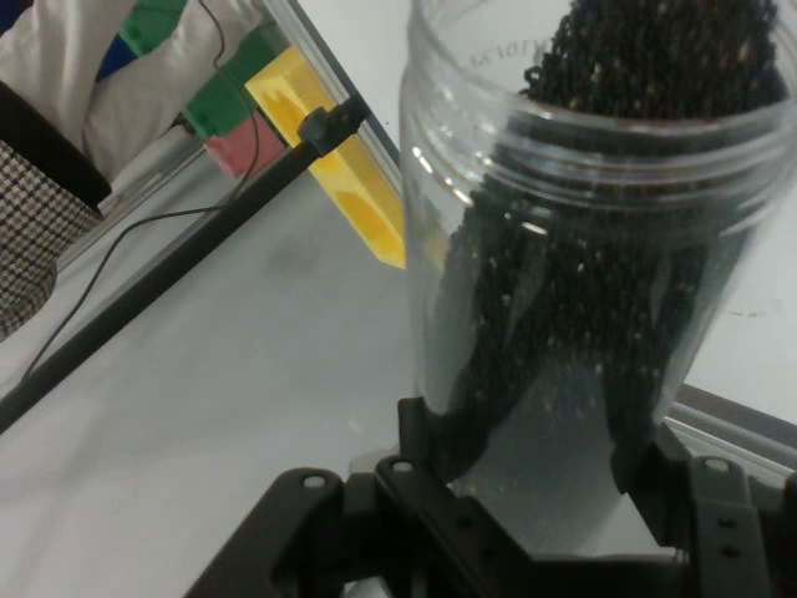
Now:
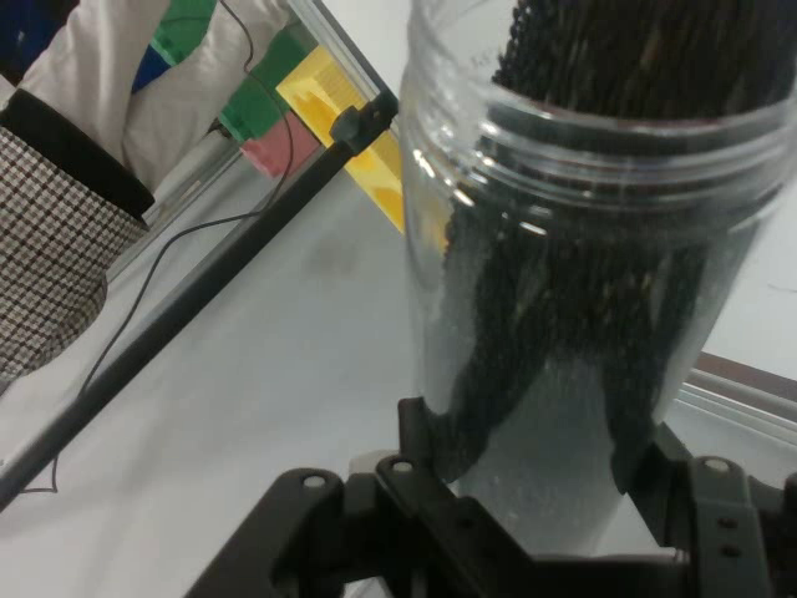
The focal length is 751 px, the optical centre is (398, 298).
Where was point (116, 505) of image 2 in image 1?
[53, 498]
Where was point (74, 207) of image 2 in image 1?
[28, 192]
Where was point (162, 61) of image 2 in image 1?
[129, 51]
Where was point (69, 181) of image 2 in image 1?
[25, 165]
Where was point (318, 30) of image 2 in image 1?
[291, 31]
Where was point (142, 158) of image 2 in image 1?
[102, 147]
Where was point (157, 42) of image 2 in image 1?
[125, 32]
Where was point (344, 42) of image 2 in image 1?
[316, 44]
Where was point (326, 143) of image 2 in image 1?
[293, 143]
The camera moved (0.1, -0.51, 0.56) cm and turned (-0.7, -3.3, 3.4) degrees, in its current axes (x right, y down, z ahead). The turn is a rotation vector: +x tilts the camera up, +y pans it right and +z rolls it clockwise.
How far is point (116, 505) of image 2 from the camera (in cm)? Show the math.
Same point in image 1: (53, 498)
Lens distortion: small
With the camera's turn undone = (53, 498) rotated by (0.7, 3.3, -3.4) degrees = (117, 502)
Shift in y = 502 - 505 = -3 px, too small to triangulate
Estimated depth ≈ 149.7 cm
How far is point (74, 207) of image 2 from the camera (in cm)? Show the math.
Same point in image 1: (28, 192)
Lens distortion: small
With the camera's turn undone = (28, 192) rotated by (0.7, 3.3, -3.4) degrees = (74, 206)
Shift in y = 206 - 207 = -1 px, too small to triangulate
Estimated depth ≈ 174.8 cm
